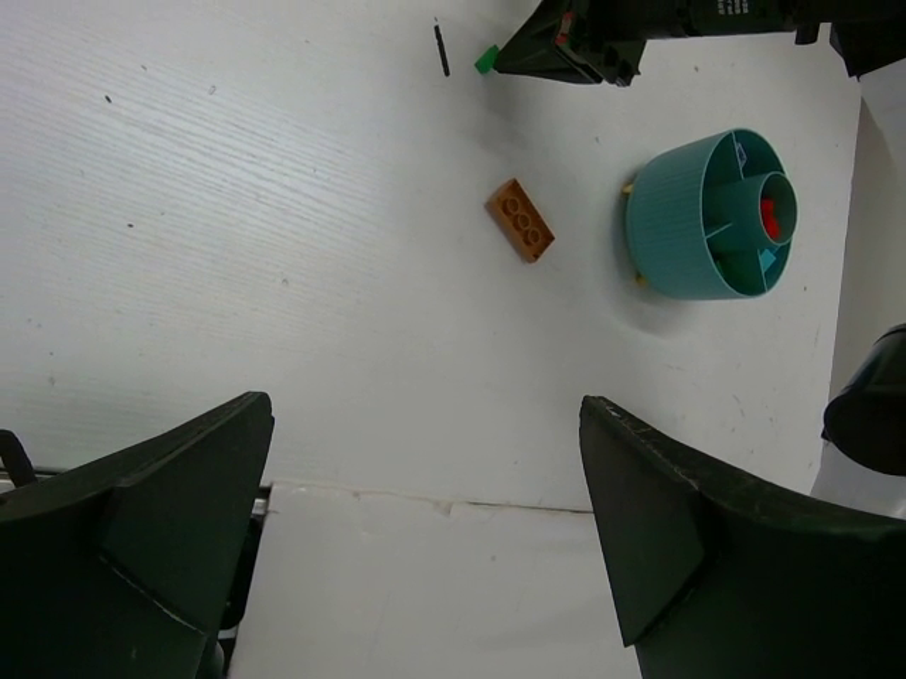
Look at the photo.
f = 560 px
To place the teal bowl at (702, 239) at the orange lego at (511, 208), which direction across the image would it travel, left or right?
1: left
2: right
1
Determine whether a 730 mm forward translation of the gripper leaves the fingertips short of the point level with the orange lego at (511, 208).
1: Yes
2: No
2
